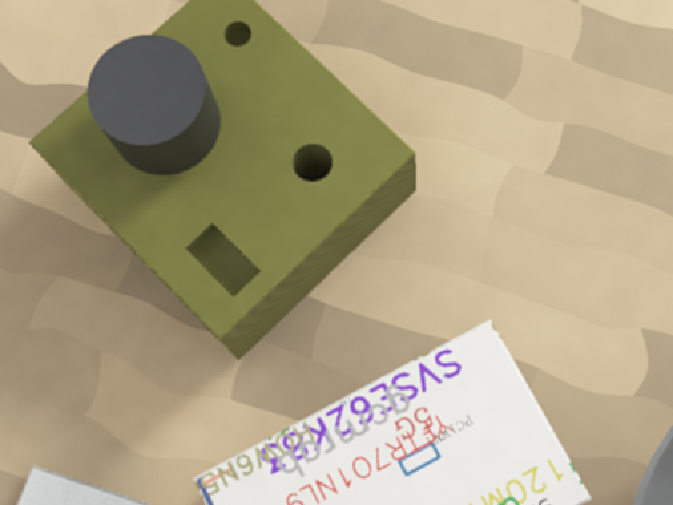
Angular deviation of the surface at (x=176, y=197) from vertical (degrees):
90
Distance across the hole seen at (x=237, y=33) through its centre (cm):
0.8
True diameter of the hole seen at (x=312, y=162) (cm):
1.2
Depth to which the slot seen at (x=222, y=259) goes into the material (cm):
0.7
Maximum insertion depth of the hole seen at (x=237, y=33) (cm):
0.8
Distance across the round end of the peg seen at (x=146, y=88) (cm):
3.3
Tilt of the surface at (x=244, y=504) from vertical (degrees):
90
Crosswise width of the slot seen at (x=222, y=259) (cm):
1.1
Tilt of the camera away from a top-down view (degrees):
14
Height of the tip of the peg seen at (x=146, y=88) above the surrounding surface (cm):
2.8
